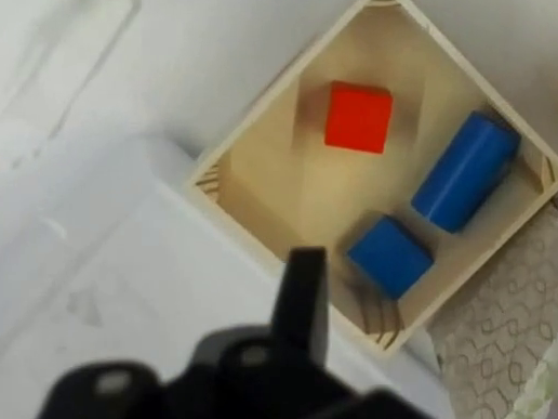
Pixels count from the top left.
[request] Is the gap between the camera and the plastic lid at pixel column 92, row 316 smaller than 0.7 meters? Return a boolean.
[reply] true
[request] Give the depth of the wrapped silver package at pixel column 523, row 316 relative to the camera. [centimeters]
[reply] That's 36.3 centimeters.
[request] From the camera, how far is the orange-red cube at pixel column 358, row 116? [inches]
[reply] The camera is 15.5 inches from the orange-red cube at pixel column 358, row 116.
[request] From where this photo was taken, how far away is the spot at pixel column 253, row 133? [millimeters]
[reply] About 425 millimeters.
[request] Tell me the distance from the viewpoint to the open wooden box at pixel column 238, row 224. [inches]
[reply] I'd estimate 16.5 inches.
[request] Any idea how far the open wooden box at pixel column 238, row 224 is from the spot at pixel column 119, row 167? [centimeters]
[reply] I get 6.6 centimeters.
